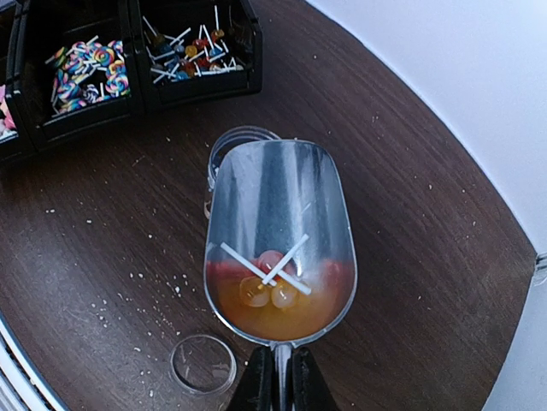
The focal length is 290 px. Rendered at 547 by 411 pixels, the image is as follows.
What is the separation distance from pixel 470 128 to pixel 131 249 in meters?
0.592

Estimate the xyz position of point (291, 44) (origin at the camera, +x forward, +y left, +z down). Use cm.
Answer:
(43.7, -2.4, -26.7)

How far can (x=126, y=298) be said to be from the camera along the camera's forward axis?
25.2cm

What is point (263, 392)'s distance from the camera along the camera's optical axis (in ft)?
0.213

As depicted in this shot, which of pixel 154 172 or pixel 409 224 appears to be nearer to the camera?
pixel 154 172

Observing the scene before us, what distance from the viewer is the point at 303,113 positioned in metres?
0.387

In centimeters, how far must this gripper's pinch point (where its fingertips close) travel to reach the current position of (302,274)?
4.2

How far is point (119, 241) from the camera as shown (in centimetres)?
26.9

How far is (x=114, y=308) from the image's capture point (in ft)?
0.803

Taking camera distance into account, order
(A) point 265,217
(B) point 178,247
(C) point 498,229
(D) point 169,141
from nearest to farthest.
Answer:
1. (A) point 265,217
2. (B) point 178,247
3. (D) point 169,141
4. (C) point 498,229

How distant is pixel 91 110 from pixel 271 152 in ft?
0.643

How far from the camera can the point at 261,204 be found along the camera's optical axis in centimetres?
13.9

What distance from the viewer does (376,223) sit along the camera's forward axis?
0.357 m

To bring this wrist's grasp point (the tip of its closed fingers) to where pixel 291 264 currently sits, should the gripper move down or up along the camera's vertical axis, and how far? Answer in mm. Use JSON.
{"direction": "up", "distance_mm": 27}

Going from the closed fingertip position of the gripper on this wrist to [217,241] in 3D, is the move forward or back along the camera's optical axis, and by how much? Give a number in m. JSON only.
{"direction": "forward", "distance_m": 0.026}

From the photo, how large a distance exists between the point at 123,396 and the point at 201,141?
296 mm

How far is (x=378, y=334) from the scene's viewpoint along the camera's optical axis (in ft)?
1.008

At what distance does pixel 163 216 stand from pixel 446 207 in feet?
1.323

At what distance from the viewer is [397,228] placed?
14.33 inches

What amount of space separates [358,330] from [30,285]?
1.214 ft

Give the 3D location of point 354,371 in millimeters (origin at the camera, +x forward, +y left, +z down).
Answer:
(284, -87, 190)

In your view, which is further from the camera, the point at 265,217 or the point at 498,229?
the point at 498,229

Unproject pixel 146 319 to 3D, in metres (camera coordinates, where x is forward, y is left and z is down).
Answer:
(0.251, 0.129, 0.114)

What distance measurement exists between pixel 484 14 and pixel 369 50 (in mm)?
236

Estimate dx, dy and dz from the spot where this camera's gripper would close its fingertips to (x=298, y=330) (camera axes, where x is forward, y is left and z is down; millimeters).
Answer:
(4, -6, -10)

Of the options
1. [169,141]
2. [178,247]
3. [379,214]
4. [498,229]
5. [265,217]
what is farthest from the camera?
[498,229]
